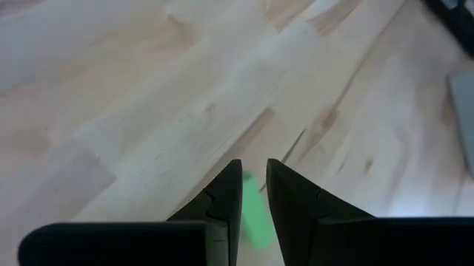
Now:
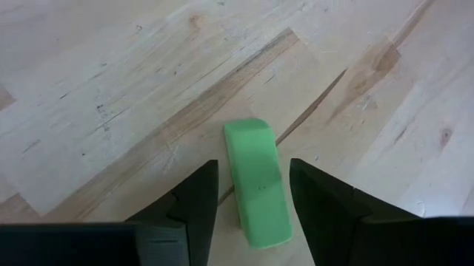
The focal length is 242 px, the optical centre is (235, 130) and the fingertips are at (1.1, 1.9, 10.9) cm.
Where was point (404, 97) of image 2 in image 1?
[342, 142]
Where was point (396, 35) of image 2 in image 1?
[335, 100]
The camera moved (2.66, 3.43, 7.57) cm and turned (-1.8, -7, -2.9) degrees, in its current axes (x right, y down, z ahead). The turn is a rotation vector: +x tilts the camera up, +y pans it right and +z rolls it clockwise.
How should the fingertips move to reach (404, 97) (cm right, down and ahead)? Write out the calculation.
Same point in image 1: (342, 142)
Lens distortion: small
Corrected for the turn = (342, 142) rotated by (1.8, 7, 2.9) degrees = (379, 141)
Shift in y = 141 - 97 = 44 px
Pixels from centre = 141 - 130 = 11 px
Depth = (focal length × move down - pixels from centre × move ahead) / shift = (242 × 3.43 - 11 × 7.57) / 44 = (830.06 - 83.27) / 44 = 746.79 / 44 = 17.0 cm
Right of the camera ≈ 12.1 cm
Down from the camera ≈ -2.4 cm
From the fingertips = (right, down, depth) - fingertips = (12.1, -2.4, 17.0) - (1.1, 1.9, 10.9) = (11.0, -4.3, 6.1) cm
Is that point where the fingertips would close? no
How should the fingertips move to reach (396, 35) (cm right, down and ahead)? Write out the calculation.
Same point in image 1: (335, 100)
Lens distortion: small
Corrected for the turn = (335, 100) rotated by (1.8, 7, 2.9) degrees = (374, 96)
Shift in y = 96 - 35 = 61 px
Pixels from centre = 96 - 130 = -34 px
Depth = (focal length × move down - pixels from centre × move ahead) / shift = (242 × 3.43 - (-34) × 7.57) / 61 = (830.06 - (-257.38)) / 61 = 1087.44 / 61 = 17.8 cm
Right of the camera ≈ 12.0 cm
Down from the camera ≈ -7.2 cm
From the fingertips = (right, down, depth) - fingertips = (12.0, -7.2, 17.8) - (1.1, 1.9, 10.9) = (10.9, -9.1, 6.9) cm
Is that point where the fingertips would close? no
